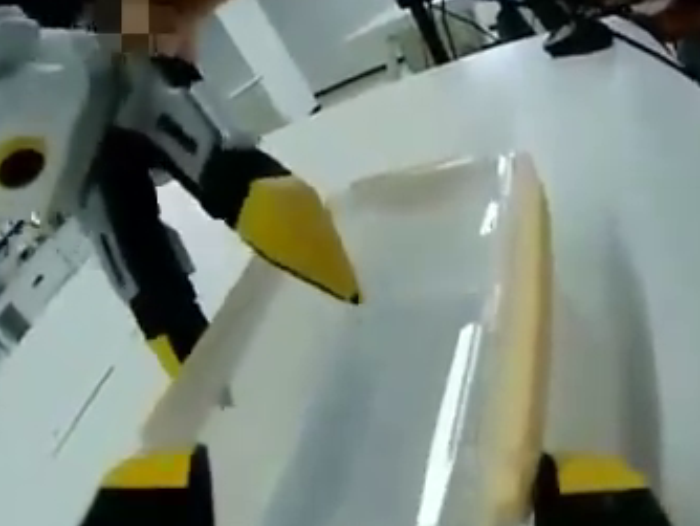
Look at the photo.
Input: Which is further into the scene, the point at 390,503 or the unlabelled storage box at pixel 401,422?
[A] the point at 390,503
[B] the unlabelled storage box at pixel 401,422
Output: B
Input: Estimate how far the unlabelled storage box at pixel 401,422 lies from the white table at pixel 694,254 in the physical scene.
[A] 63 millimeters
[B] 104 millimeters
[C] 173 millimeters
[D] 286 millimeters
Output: C
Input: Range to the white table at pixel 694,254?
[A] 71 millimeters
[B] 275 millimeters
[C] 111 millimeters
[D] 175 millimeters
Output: D
